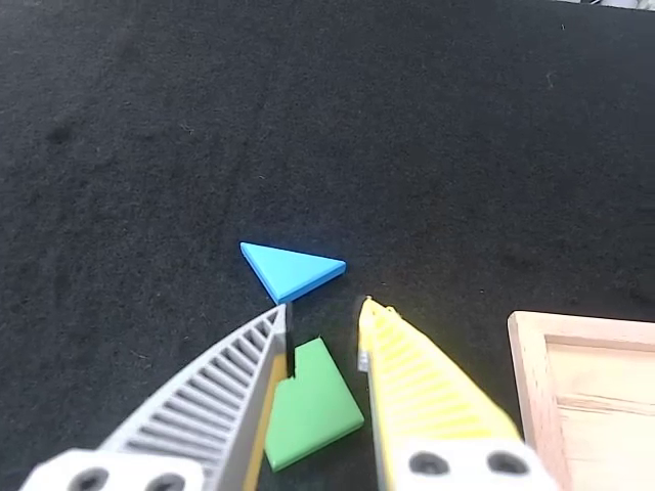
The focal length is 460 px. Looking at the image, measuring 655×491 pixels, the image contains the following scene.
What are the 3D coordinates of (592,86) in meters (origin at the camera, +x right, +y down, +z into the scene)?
(0.149, -0.083, 0.252)

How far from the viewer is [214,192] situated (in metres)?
0.201

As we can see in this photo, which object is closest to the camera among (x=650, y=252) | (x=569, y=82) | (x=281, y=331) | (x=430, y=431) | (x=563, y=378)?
(x=430, y=431)

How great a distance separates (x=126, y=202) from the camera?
0.197 metres

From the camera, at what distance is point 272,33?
0.275 meters

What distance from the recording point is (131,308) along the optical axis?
0.169 meters

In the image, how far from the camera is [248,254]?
0.177m

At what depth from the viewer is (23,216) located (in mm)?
191

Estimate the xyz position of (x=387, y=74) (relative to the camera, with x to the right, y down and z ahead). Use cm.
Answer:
(3.9, -9.0, 25.4)

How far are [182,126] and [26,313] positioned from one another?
0.353ft

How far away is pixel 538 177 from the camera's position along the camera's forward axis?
0.213 metres

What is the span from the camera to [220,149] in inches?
8.54

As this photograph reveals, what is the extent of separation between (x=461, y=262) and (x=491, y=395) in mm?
52

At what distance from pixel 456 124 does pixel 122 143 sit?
161mm

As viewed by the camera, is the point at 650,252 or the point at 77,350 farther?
the point at 650,252

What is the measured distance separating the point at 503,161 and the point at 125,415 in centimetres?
18.7

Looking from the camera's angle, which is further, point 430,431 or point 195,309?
point 195,309

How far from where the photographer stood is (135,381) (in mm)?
154

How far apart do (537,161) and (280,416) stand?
165 mm

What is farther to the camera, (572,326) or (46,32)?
(46,32)

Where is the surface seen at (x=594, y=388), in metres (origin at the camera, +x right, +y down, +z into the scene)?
(0.091, 0.049, 0.153)

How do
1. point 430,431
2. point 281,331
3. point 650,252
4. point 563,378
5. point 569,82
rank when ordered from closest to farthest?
point 430,431
point 281,331
point 563,378
point 650,252
point 569,82

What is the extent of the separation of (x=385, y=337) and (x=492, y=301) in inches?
3.09
